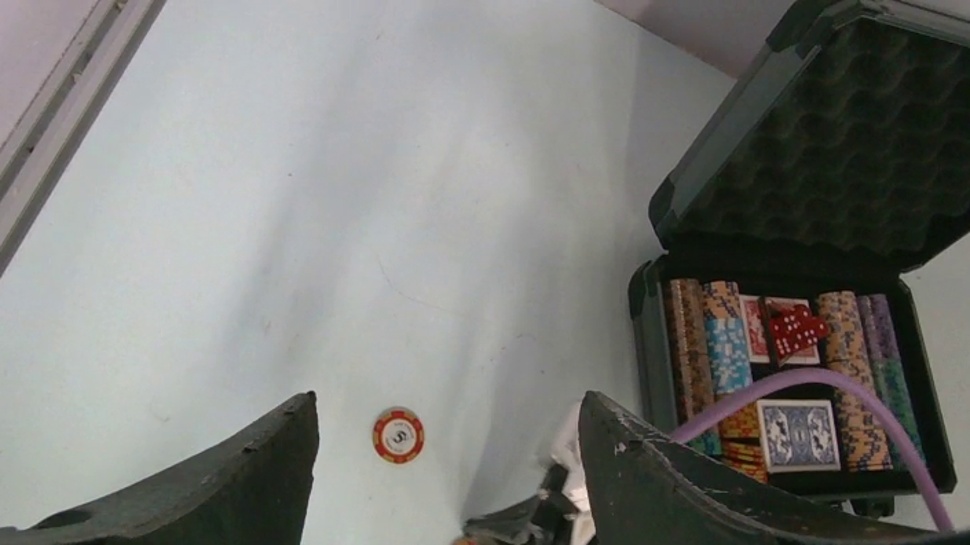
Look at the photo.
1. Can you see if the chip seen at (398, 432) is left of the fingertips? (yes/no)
yes
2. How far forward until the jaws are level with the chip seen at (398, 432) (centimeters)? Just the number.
15.0
